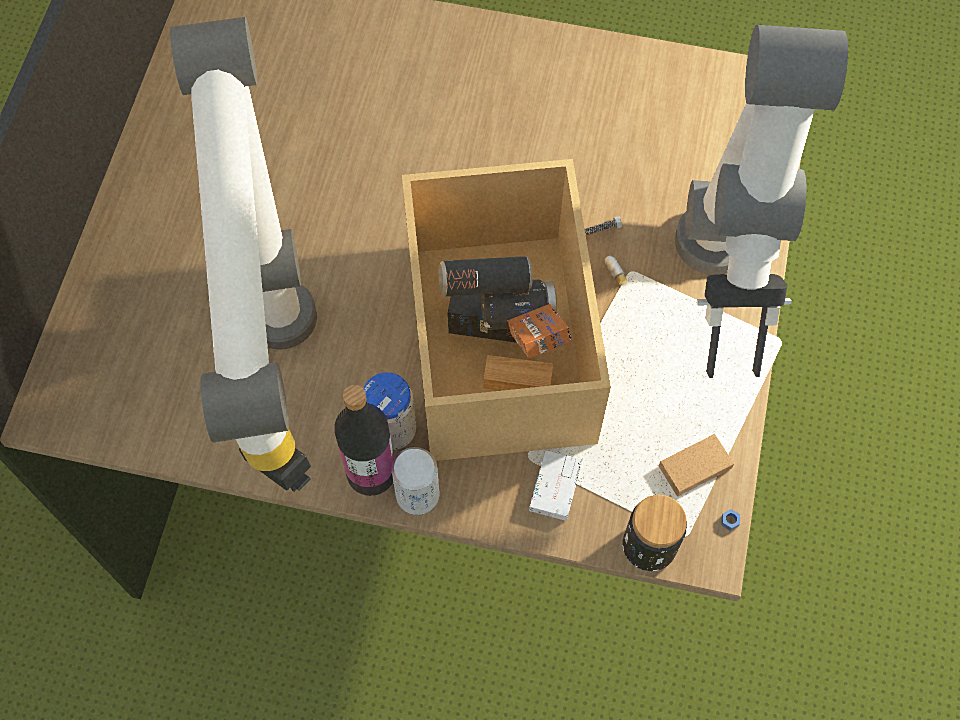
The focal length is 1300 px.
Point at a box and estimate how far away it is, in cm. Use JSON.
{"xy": [555, 485], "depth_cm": 197.2}
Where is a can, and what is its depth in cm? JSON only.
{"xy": [485, 276], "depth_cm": 191.6}
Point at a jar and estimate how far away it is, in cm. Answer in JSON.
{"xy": [654, 532], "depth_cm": 183.0}
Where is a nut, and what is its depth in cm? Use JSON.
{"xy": [726, 523], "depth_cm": 195.6}
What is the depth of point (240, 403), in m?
1.581
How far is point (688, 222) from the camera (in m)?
2.086
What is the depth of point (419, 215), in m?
2.056
